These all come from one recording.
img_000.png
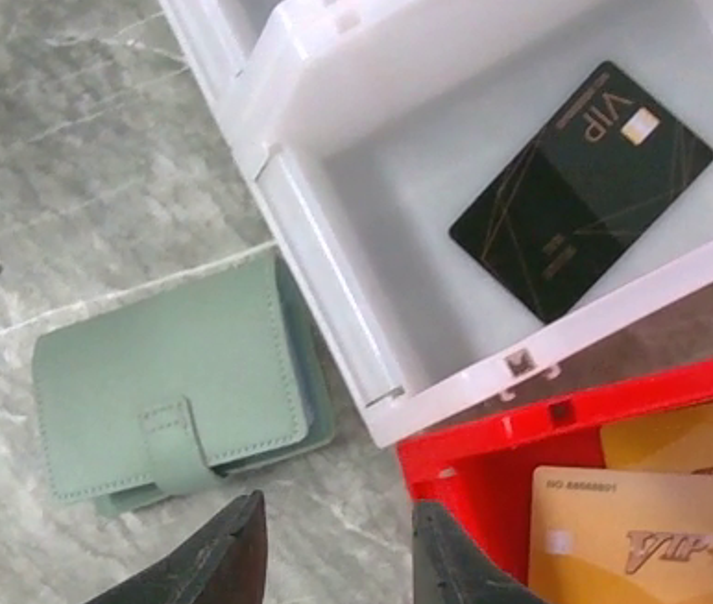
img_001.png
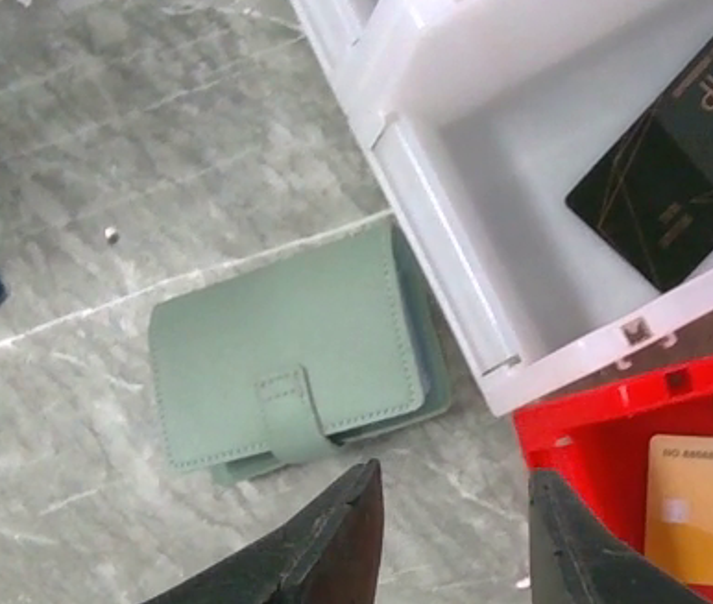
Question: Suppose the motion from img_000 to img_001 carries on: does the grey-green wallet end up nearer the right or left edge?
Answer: Right

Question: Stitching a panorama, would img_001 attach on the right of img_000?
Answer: No

